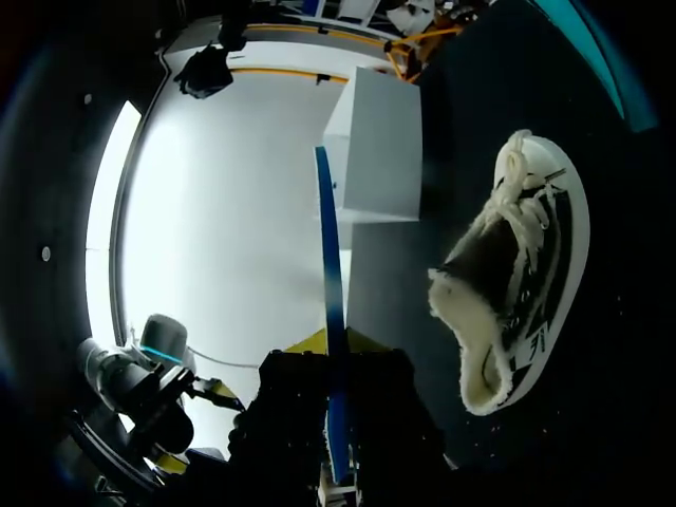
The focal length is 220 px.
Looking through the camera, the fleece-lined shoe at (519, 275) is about 10cm away.
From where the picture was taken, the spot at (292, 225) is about 160cm away.
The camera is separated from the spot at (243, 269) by 152cm.
